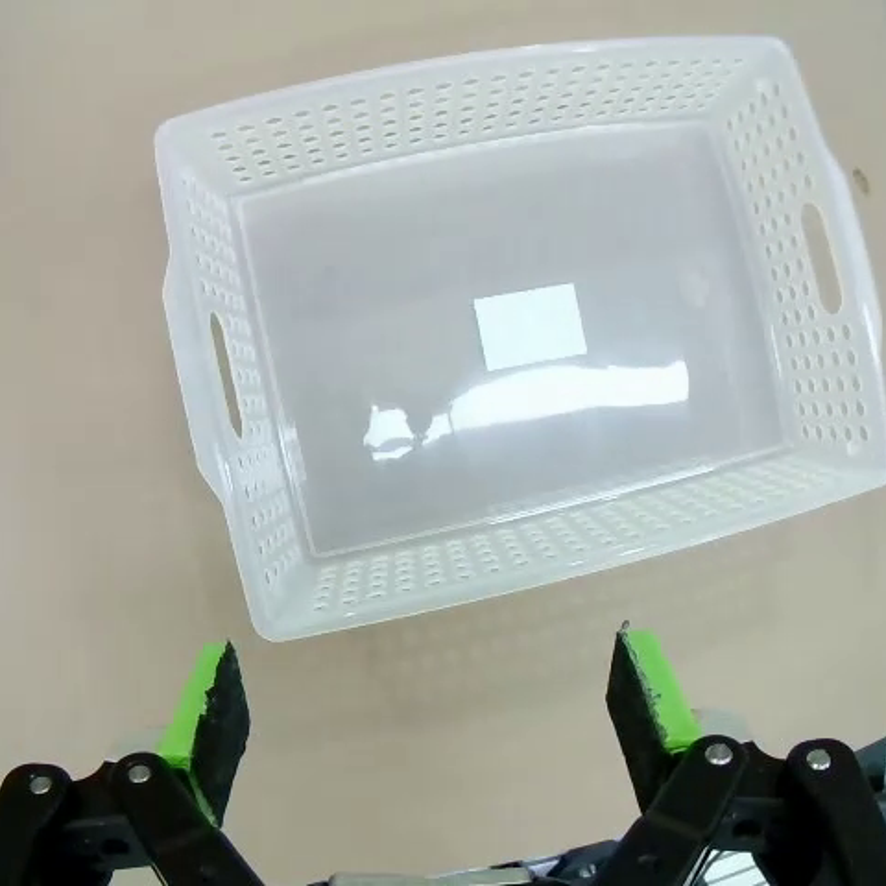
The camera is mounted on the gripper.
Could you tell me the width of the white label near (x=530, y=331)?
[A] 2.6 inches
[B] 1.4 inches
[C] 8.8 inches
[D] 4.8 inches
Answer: B
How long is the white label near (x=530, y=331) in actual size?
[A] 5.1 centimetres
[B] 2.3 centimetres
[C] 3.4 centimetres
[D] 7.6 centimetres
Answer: A
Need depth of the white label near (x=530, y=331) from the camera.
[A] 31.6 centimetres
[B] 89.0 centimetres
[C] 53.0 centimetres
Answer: A
